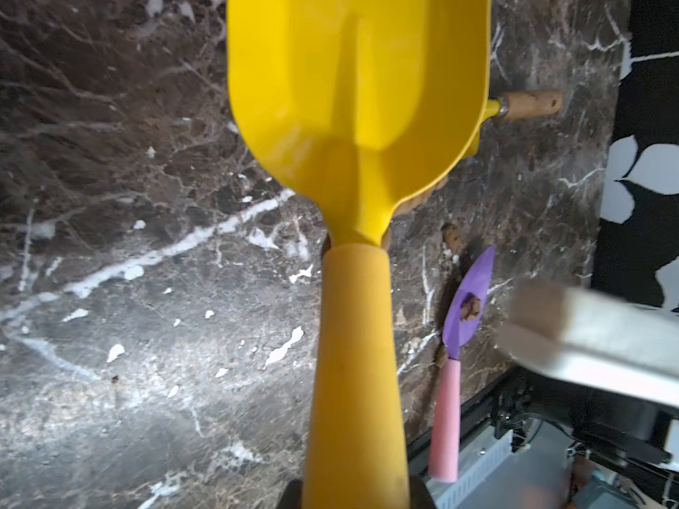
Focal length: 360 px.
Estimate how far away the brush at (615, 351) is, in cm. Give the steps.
Real size ≈ 2.8 cm
Endpoints: (606, 391), (627, 303)
Size in pixels = √((627 - 606)² + (391 - 303)²) = 90 px
Distance from the camera = focal length × real size / size in pixels = 360 × 2.8 / 90 = 11.2 cm
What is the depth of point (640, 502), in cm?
72.4
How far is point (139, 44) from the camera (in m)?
0.151
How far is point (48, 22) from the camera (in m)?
0.132
